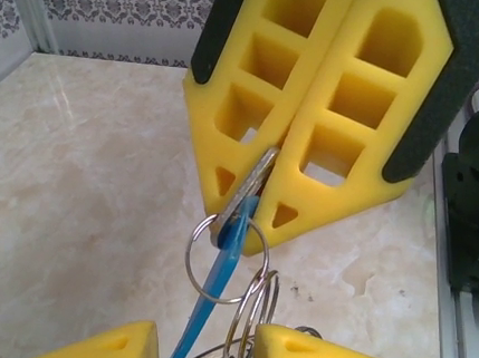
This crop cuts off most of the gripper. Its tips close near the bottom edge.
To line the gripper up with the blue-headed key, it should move 0.006 metres right and 0.022 metres up.
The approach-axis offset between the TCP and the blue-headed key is 0.009 metres.
